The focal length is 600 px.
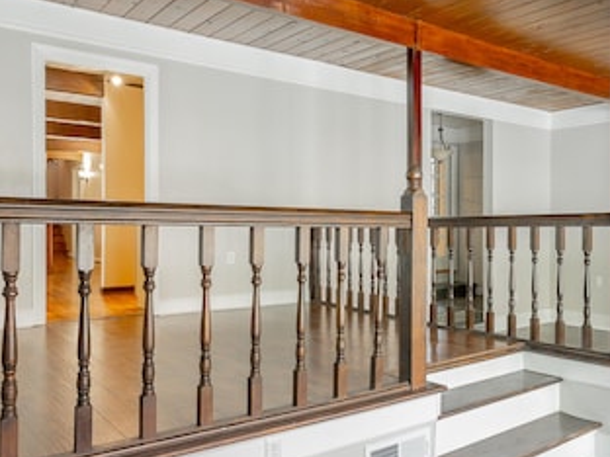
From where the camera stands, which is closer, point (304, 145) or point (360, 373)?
point (360, 373)

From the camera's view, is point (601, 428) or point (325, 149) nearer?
point (601, 428)

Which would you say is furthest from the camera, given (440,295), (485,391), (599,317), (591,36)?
(440,295)

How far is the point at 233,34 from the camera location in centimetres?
507

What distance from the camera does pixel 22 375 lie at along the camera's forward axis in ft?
11.0

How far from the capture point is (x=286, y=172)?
5616mm

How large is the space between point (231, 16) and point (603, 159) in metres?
4.39

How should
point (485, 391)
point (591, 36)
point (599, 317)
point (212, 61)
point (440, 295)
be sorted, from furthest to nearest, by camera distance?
1. point (440, 295)
2. point (599, 317)
3. point (212, 61)
4. point (591, 36)
5. point (485, 391)

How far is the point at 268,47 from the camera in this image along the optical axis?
5.38m

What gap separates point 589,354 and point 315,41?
3276mm

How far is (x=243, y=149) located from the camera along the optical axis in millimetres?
5467

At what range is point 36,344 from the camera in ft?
13.9

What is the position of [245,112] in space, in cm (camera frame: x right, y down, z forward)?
(-47, -101, 547)

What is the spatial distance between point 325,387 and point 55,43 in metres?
3.40

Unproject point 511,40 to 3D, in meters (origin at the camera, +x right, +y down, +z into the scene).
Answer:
(1.60, -1.47, 4.49)

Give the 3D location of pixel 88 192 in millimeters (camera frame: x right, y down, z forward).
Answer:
(-3526, -596, 11143)

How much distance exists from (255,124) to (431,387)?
11.0 ft

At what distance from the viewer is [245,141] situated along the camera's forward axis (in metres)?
5.47

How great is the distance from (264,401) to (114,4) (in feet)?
10.7

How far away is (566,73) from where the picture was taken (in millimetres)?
5194

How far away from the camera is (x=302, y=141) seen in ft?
18.7

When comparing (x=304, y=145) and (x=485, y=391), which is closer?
(x=485, y=391)

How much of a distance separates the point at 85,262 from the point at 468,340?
8.08 feet
